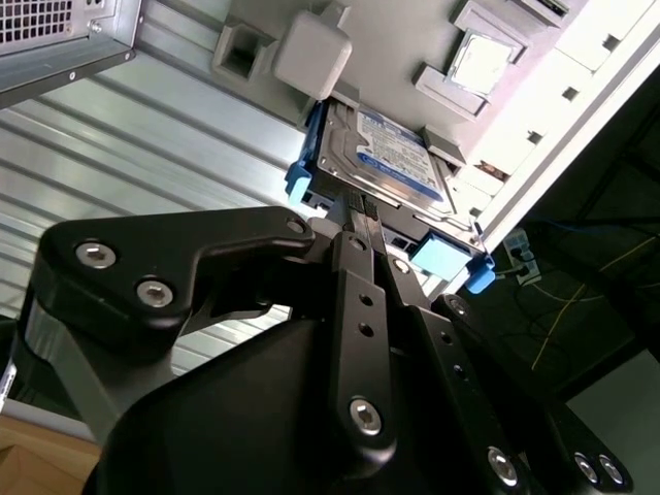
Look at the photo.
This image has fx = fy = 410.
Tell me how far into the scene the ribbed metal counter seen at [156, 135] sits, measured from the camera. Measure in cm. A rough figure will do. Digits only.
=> 35
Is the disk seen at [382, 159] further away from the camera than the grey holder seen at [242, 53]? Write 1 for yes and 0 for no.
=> 0
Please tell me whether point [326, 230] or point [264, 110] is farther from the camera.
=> point [264, 110]
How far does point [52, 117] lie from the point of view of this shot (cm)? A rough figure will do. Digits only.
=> 35
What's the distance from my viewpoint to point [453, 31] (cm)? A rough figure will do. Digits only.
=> 29
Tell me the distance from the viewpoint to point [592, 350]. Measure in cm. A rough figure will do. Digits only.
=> 158
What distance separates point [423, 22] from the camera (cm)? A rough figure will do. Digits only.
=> 29
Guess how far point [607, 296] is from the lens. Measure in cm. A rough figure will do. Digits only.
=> 138
